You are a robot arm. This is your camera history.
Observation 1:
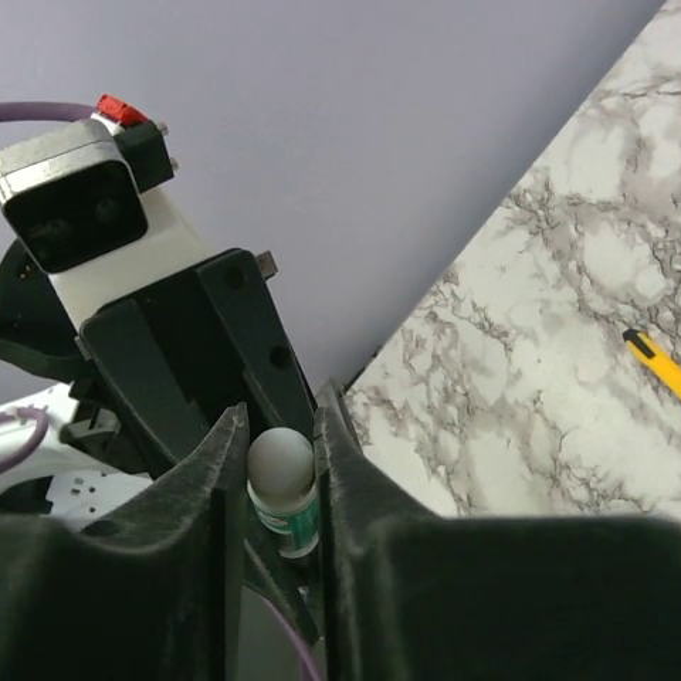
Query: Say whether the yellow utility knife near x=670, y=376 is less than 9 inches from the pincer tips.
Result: No
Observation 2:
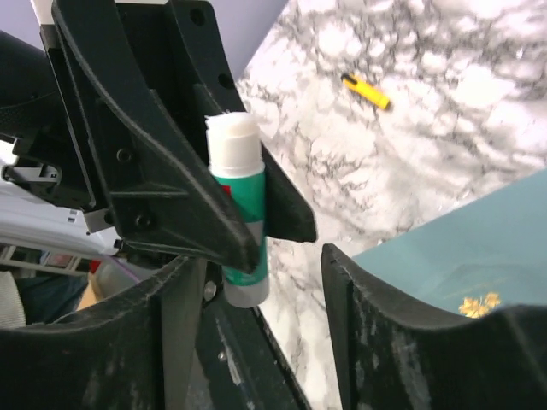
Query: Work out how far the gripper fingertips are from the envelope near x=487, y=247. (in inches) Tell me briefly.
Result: 9.1 inches away.
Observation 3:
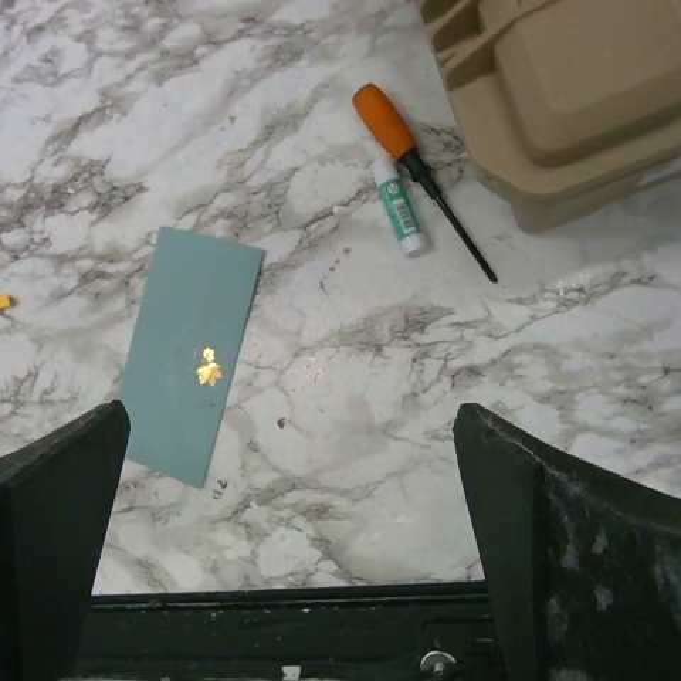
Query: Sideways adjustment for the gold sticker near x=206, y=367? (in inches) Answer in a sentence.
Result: It comes to 3.4 inches left.
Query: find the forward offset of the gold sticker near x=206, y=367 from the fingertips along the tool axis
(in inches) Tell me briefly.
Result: Still 9.0 inches.
